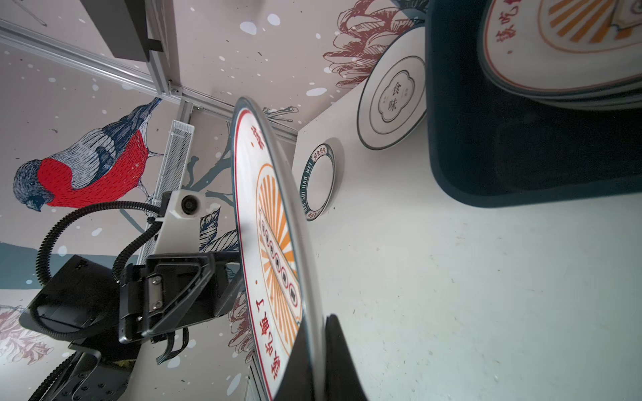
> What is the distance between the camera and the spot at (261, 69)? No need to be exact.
54 cm
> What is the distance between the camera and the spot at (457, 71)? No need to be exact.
24 cm
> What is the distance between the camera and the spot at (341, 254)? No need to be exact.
43 cm
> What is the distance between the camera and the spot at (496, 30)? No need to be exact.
20 cm
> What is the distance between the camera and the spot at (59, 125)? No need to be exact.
58 cm
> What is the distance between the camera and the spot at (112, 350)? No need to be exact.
26 cm
